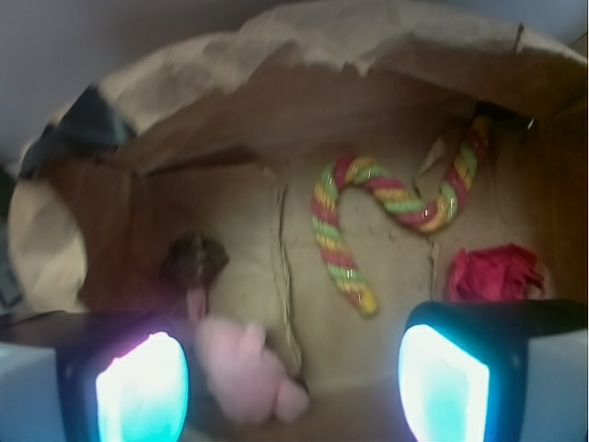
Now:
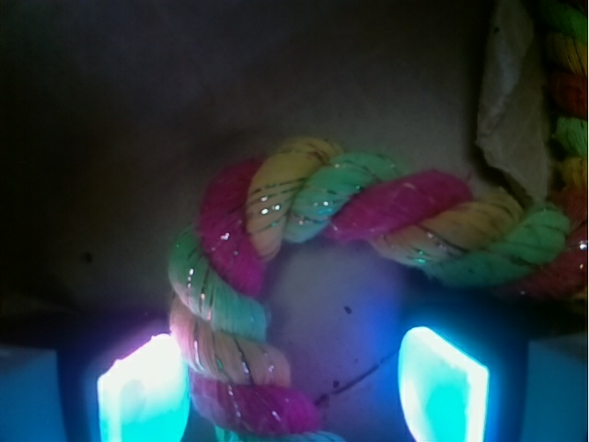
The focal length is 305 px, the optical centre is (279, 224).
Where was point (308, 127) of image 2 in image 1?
[370, 154]
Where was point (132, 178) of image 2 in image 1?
[313, 146]
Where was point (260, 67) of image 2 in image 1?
[364, 130]
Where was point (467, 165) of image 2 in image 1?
[410, 184]
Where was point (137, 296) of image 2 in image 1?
[300, 181]
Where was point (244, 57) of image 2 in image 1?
[361, 125]
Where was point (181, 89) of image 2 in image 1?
[339, 127]
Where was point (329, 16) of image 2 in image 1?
[391, 123]
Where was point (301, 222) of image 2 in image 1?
[359, 178]
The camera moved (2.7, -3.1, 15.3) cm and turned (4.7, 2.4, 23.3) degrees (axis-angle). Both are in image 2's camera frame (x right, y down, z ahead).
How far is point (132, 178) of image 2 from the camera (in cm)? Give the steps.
Same point in image 1: (313, 146)
Lens distortion: small
With the camera's turn undone = (313, 146) rotated by (-4.7, -2.4, -23.3) degrees = (272, 167)
Parallax in x = 272 − 132 = 140 px
Pixels from centre = 272 − 279 = -7 px
Depth = (focal length × move right − pixels from centre × move ahead) / parallax = (305 × 2.7 − (-7) × 15.3) / 140 = (823.5 − (-107.1)) / 140 = 930.6 / 140 = 6.6 cm
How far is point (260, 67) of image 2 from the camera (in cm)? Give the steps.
Same point in image 1: (364, 130)
Lens distortion: small
With the camera's turn undone = (364, 130) rotated by (-4.7, -2.4, -23.3) degrees = (311, 134)
Parallax in y = 134 − 67 = 67 px
Pixels from centre = 134 − 224 = -90 px
Depth = (focal length × move down − pixels from centre × move ahead) / parallax = (305 × (-3.1) − (-90) × 15.3) / 67 = (-945.5 − (-1377)) / 67 = 431.5 / 67 = 6.4 cm
